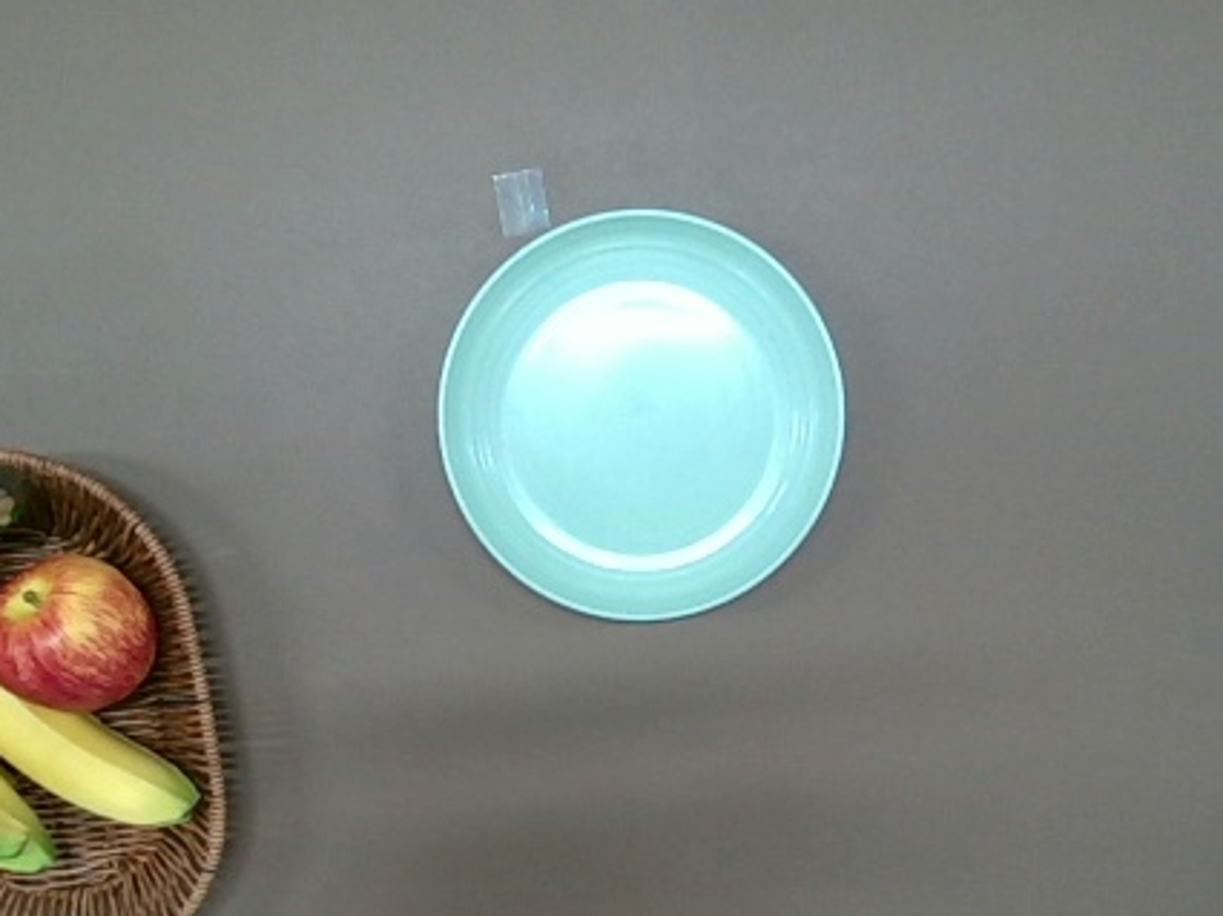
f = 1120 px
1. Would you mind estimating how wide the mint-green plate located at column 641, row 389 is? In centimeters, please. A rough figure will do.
20 cm
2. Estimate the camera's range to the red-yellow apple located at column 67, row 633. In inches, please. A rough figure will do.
21 in
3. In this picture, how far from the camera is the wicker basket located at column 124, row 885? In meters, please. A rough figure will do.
0.60 m
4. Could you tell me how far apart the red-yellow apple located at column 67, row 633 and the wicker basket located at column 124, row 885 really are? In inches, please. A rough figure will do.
6 in
